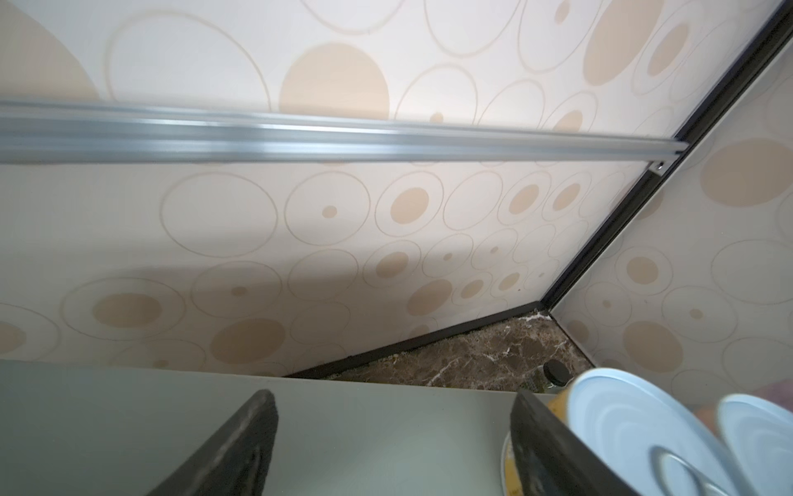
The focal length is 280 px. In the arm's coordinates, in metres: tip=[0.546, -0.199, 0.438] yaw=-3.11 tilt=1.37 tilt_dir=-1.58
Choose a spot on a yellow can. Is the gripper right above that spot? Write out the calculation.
Yellow can: at (635, 429)
Going straight down, the gripper lands at: (362, 476)
Error right in the picture: about 0.111 m
Error up in the picture: about 0.006 m
Picture right, in the arm's axes = (cos(yaw), sin(yaw)) = (cos(-3.11), sin(-3.11)) = (-1.000, -0.032)
Picture up, in the arm's axes = (-sin(yaw), cos(yaw)) = (0.032, -1.000)
Move = error right * picture right + error up * picture up = 0.111 * (-1.000, -0.032) + 0.006 * (0.032, -1.000) = (-0.111, -0.010) m
New position = tip + move = (0.546, -0.199) + (-0.111, -0.010) = (0.435, -0.209) m
Distance to move = sqrt((-0.111)^2 + (-0.010)^2) = 0.111 m
Lined up (within 0.02 m)? 0.111 >= 0.02, so no
